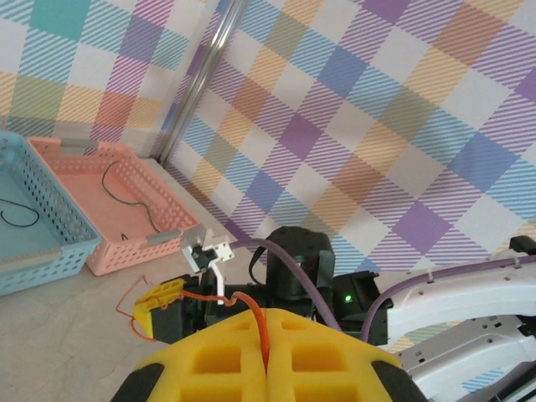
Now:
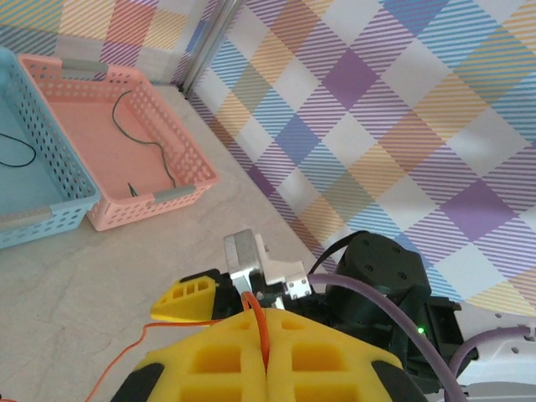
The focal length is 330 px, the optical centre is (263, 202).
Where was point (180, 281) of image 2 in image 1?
moved
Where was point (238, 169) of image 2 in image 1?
[215, 222]
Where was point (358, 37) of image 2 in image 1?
[302, 103]
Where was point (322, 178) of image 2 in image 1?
[291, 221]
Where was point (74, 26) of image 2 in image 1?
[70, 114]
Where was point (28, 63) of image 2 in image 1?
[34, 143]
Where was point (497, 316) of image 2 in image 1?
moved
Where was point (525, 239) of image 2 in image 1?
[463, 244]
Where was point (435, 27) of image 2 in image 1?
[358, 90]
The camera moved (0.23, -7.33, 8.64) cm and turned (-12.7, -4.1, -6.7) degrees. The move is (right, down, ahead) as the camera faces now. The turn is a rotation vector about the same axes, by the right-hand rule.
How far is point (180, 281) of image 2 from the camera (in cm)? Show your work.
Match in image 1: it moved, so can't triangulate
Estimated depth ≈ 30.4 cm
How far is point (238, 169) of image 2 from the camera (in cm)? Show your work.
Match in image 1: (215, 222)
Lens distortion: small
Without the rotation = (215, 222) rotated by (12.7, 4.1, 6.7) degrees = (241, 144)
Disparity in y = 144 - 169 = -25 px
Pixels from centre = 144 - 202 = -58 px
Depth = (focal length * move down - pixels from centre * move ahead) / disparity = (330 * (-7.33) - (-58) * 8.64) / (-25) = (-2418.9 - (-501.12)) / (-25) = -1917.78 / (-25) = 76.7 cm
